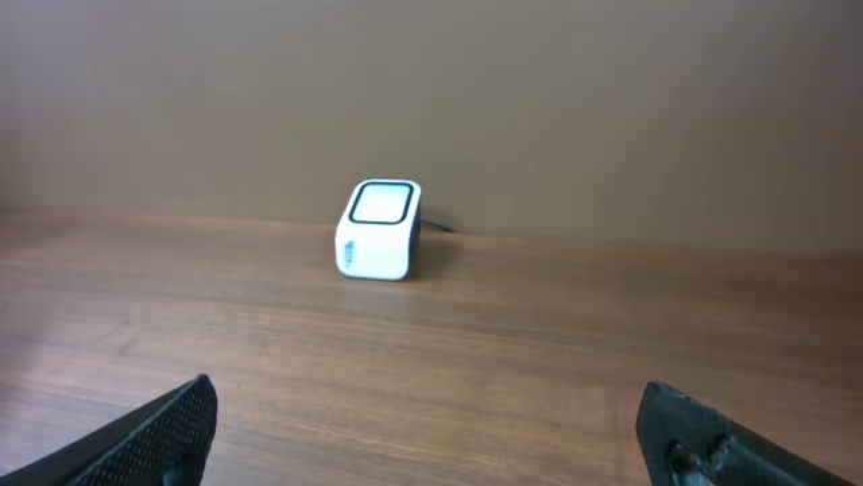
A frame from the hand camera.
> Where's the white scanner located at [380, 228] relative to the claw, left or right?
left
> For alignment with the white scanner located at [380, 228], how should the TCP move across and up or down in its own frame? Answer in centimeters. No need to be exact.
6 left, then 13 down
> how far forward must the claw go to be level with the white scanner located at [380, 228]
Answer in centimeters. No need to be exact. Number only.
40
